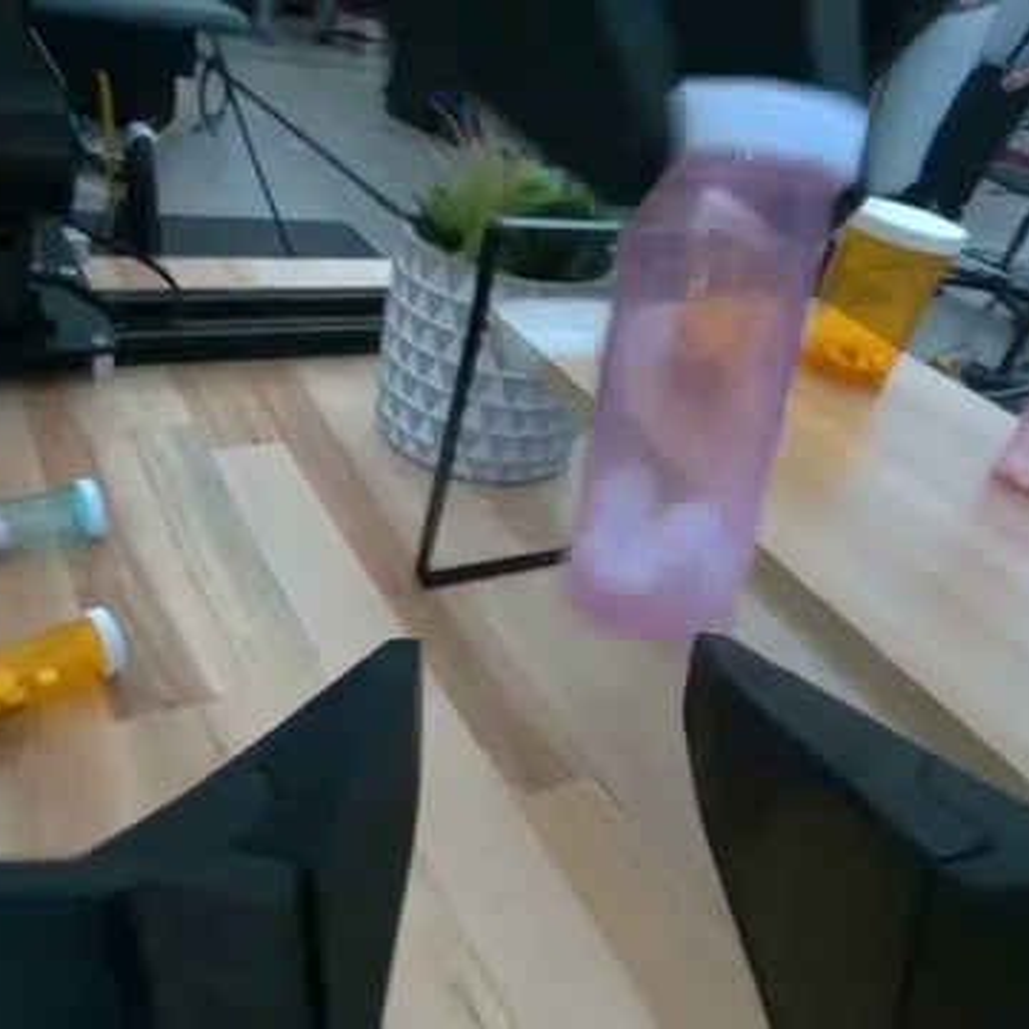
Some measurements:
Input: Roughly how long would you say the pink medicine bottle @ (701,375) is?
a: 0.10 m b: 0.06 m c: 0.15 m
Output: b: 0.06 m
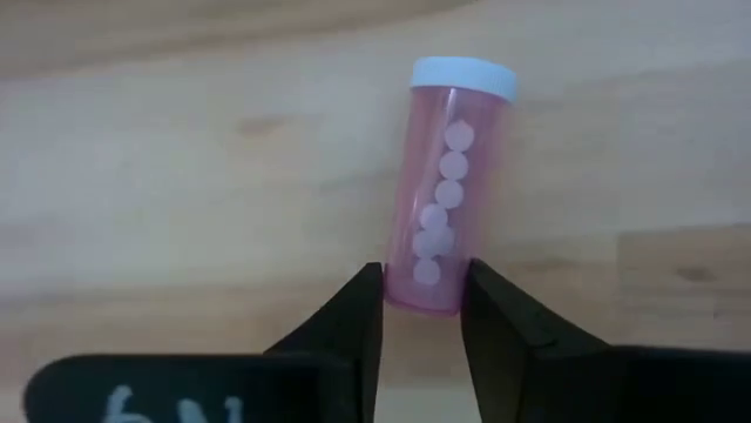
Input: Roughly how long would you say the pink bottle @ (452,176) is?
a: 0.04 m b: 0.11 m c: 0.06 m
Output: c: 0.06 m
